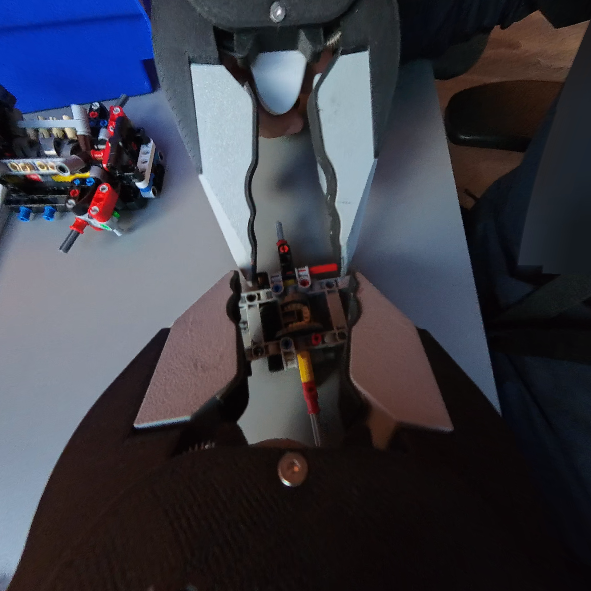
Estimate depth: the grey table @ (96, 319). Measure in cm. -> Around 15.5 cm.
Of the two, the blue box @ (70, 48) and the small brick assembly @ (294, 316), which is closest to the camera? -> The small brick assembly sits closer.
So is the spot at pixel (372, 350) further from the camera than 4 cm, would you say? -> Yes.
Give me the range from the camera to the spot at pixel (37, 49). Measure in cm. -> It's 16.6 cm away.
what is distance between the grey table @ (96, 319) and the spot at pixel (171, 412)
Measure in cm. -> 13.1 cm
